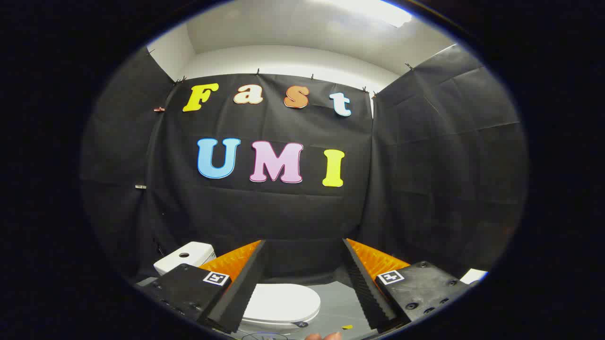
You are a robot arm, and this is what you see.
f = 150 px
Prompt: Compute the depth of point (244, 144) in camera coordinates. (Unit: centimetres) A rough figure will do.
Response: 101

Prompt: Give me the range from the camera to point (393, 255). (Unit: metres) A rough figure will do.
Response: 0.87

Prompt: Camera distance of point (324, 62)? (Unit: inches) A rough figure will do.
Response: 52

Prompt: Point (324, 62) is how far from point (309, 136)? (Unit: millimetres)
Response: 1207

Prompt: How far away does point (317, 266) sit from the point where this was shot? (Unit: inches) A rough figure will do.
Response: 44

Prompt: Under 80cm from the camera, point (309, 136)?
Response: no

